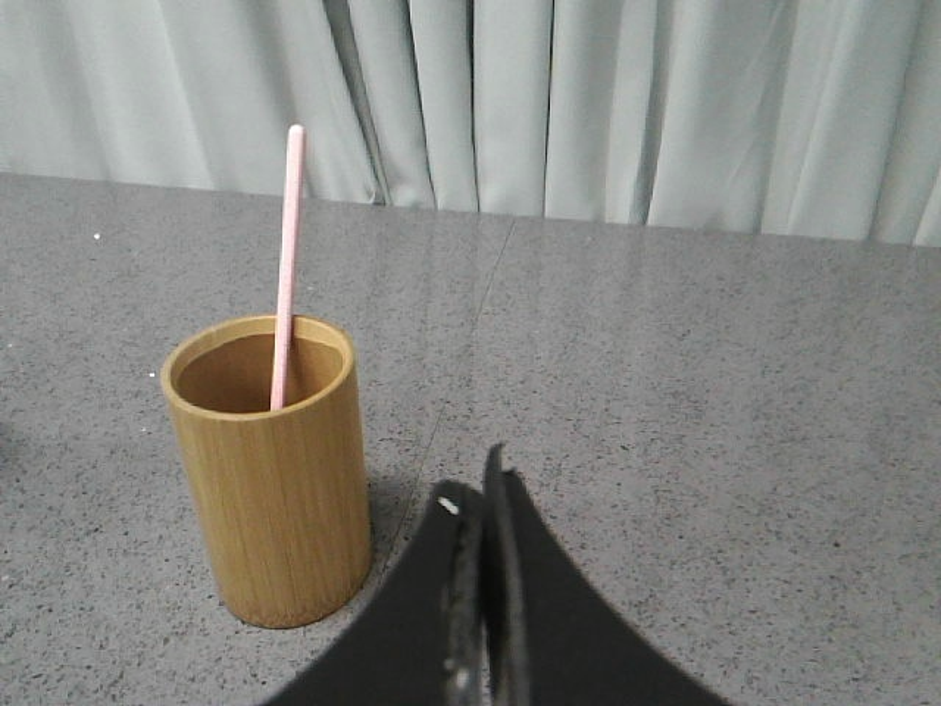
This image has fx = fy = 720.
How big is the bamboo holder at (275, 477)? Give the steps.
Real size: about 14.8 cm
Edge pixels: (244, 318), (324, 613)
Size in the image = sqrt((324 - 244)^2 + (613 - 318)^2) = 306 px
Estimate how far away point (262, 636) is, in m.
0.350
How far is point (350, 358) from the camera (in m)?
0.323
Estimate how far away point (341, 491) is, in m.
0.330
